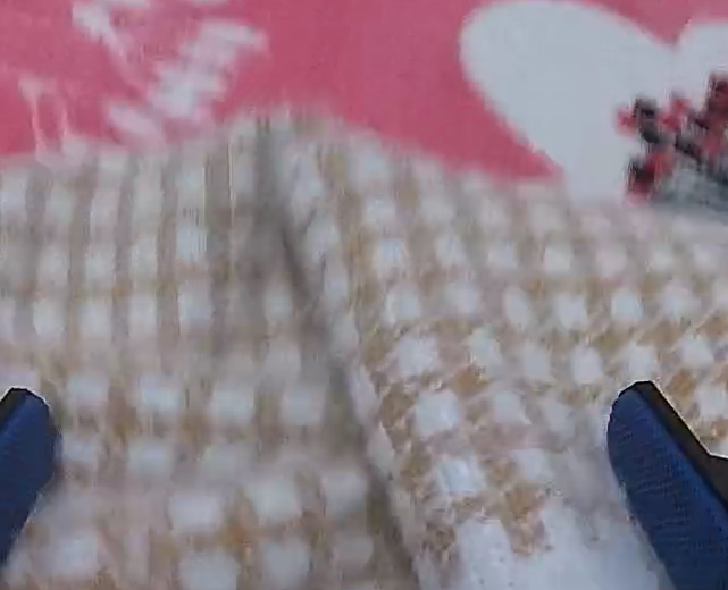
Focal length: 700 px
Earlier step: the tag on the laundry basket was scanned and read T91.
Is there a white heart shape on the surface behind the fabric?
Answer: Yes, there is a white heart shape on it.
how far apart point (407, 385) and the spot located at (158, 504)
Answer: 2 inches.
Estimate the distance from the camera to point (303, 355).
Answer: 5 inches.
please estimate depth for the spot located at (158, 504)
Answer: 4 inches.
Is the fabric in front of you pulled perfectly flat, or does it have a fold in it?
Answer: It has a fold or crease running down through the middle.
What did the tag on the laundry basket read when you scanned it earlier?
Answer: The laundry basket's tag read T91.
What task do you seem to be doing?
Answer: I seem to be handling a piece of fabric, perhaps to fold or straighten it.
